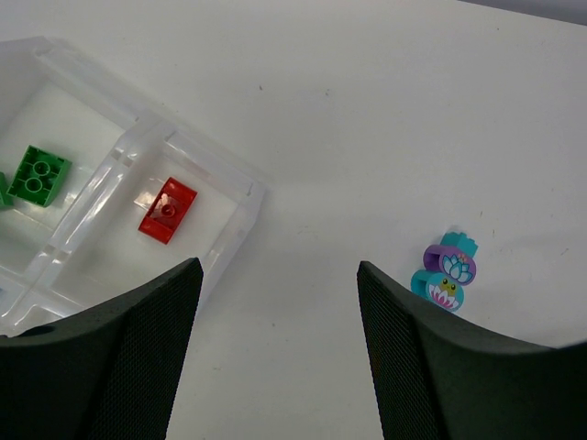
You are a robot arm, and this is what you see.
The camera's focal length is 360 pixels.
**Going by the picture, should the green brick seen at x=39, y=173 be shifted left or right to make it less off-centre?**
Right

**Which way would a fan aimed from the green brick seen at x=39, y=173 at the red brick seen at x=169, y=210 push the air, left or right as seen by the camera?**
Right

